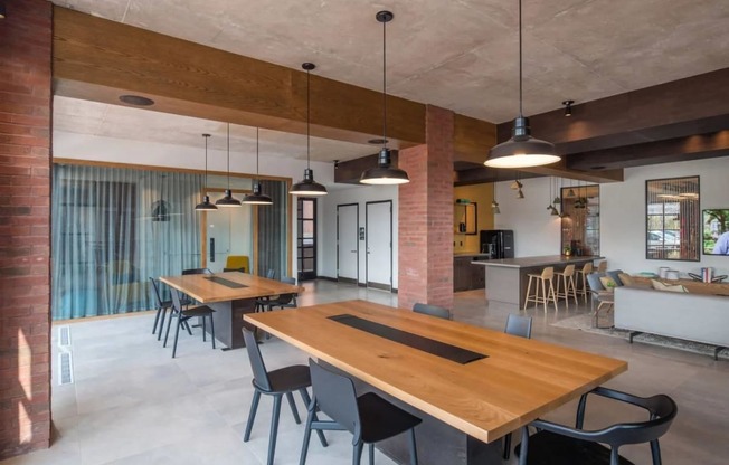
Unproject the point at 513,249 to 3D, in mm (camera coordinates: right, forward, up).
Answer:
(4157, 11117, -483)

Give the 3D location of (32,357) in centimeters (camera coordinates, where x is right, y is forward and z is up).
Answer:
(-221, 266, -83)

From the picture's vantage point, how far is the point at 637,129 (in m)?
4.45

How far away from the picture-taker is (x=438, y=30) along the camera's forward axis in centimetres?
308

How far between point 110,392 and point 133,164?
14.1ft

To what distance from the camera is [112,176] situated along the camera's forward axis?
656 centimetres

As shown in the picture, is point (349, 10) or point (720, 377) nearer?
point (349, 10)

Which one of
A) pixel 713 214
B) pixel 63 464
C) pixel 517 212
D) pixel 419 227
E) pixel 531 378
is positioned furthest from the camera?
pixel 517 212

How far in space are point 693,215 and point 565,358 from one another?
826 centimetres

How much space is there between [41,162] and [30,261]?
26.2 inches

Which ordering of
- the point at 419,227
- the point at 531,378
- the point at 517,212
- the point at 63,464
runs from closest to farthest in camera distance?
the point at 531,378
the point at 63,464
the point at 419,227
the point at 517,212

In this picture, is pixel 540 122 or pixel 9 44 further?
pixel 540 122

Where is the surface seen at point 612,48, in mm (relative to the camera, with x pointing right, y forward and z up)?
(2111, 3402, 1568)

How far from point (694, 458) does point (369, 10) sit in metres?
3.68

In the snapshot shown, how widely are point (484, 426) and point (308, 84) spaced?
351cm

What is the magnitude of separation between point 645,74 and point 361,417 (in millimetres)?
4236

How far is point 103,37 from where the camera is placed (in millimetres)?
2947

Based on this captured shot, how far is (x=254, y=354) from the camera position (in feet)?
7.98

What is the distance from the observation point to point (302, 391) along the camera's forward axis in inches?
106

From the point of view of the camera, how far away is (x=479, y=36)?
318 cm

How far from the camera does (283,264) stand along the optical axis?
836 centimetres

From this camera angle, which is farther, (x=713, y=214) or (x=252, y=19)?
(x=713, y=214)

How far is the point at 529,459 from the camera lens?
1781mm
